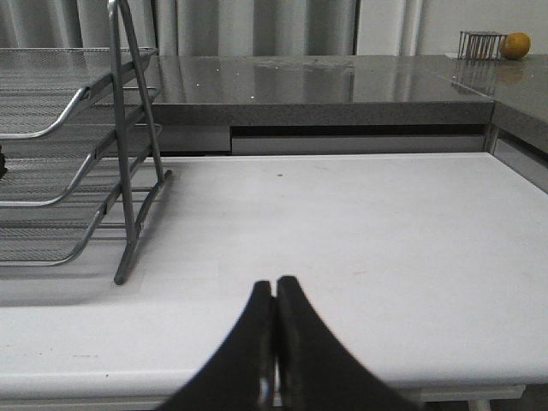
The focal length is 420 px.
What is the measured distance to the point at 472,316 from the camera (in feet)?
1.265

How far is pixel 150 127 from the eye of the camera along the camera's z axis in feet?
1.838

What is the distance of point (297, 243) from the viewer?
49.7 cm

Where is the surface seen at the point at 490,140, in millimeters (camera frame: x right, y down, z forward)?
(391, -98, 760)

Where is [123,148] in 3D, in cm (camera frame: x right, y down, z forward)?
(-15.5, -4.9, 44.5)

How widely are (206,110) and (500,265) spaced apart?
494 millimetres

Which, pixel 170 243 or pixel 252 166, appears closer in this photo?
pixel 170 243

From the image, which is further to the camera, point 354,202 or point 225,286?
point 354,202

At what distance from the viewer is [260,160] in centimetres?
73.5

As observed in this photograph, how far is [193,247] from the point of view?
0.491 metres

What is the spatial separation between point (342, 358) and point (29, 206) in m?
0.363

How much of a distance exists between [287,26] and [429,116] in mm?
730

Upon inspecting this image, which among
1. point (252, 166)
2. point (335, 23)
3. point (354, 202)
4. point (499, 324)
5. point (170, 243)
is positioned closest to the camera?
point (499, 324)

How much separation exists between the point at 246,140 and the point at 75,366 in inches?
19.25

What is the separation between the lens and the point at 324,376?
0.068 meters

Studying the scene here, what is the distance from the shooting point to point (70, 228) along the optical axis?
503 mm

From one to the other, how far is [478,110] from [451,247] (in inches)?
14.13

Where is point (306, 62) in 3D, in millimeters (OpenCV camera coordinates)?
(98, -369, 1169)

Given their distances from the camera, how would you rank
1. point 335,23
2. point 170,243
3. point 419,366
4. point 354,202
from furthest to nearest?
point 335,23
point 354,202
point 170,243
point 419,366

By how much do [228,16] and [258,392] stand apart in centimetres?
136.9

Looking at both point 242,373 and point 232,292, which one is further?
point 232,292

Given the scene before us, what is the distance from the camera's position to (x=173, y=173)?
0.687 metres

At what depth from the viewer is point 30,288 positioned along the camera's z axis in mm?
423
